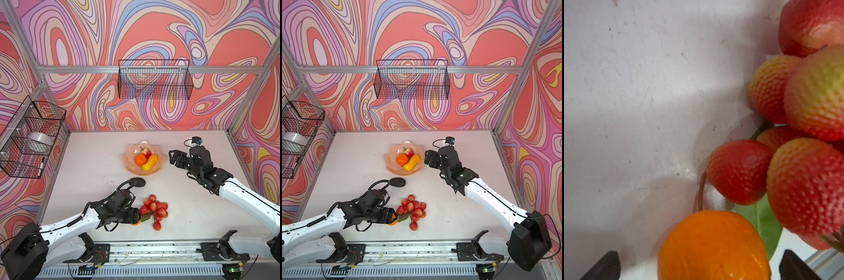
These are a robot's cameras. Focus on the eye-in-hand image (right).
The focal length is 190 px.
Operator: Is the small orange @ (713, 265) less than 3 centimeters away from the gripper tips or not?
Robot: Yes.
